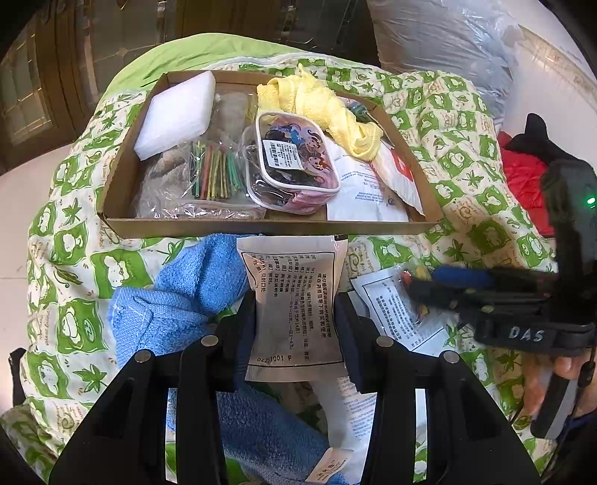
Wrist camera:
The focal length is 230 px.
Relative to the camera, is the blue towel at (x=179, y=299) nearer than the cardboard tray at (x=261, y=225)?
Yes
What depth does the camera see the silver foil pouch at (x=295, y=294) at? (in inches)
4.5 in
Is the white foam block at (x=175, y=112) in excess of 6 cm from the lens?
Yes
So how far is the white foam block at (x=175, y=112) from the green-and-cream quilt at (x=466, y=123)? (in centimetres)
39.5 cm
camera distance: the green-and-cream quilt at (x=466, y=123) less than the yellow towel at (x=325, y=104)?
No
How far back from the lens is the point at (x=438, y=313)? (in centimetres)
16.7 cm
